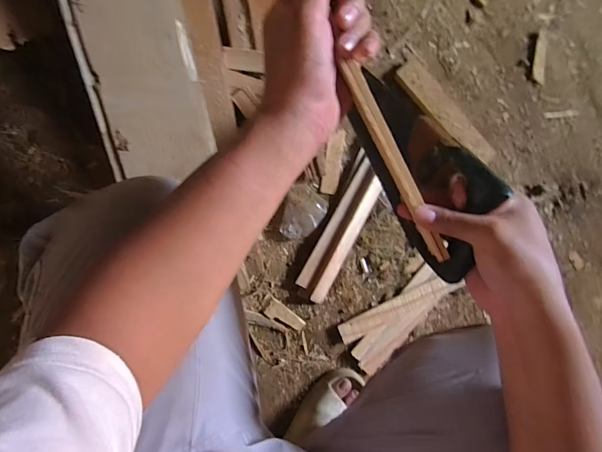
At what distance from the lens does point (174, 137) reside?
0.480m

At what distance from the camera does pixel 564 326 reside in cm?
30.4

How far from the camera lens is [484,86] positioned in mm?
745

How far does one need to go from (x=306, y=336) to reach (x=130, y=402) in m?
0.490

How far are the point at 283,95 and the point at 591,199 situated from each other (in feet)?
2.630

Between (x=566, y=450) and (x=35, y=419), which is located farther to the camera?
(x=566, y=450)

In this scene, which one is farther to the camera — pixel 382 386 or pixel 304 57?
pixel 382 386

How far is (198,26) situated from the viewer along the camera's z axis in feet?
1.705

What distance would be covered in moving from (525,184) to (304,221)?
0.469 metres

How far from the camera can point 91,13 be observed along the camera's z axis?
1.389 ft

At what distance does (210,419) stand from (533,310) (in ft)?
1.000

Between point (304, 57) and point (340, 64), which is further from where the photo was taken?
point (340, 64)

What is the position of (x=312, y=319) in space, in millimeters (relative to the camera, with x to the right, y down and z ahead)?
(22, 183, 712)

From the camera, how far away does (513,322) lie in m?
0.323

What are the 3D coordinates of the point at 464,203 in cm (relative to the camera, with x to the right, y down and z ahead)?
(15.2, -2.1, 34.2)

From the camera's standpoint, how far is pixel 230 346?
39.0 cm

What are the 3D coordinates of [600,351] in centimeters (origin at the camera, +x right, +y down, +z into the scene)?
(65.6, 27.6, 81.5)

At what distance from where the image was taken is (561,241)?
2.559 feet

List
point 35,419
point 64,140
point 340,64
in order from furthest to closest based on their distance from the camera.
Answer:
point 64,140, point 340,64, point 35,419

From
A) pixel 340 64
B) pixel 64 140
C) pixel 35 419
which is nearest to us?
pixel 35 419

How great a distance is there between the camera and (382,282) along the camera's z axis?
28.78 inches

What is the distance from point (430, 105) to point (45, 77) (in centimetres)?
67.7

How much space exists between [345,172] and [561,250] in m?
0.494
